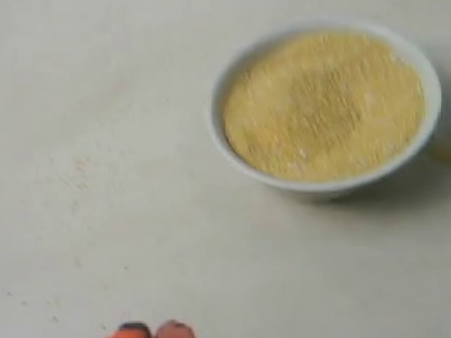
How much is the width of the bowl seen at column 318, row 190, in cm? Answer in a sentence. In reality, the bowl seen at column 318, row 190 is 12.2 centimeters wide.
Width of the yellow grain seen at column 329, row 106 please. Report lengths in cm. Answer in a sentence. Edge to edge, the yellow grain seen at column 329, row 106 spans 10.7 centimeters.
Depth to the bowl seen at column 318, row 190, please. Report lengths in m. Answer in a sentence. The bowl seen at column 318, row 190 is at a depth of 0.321 meters.
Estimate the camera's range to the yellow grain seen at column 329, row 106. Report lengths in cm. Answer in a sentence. The yellow grain seen at column 329, row 106 is at a depth of 35.2 centimeters.
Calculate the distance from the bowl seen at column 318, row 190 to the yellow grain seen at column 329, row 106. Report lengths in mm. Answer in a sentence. The actual distance between the bowl seen at column 318, row 190 and the yellow grain seen at column 329, row 106 is close to 59 millimeters.
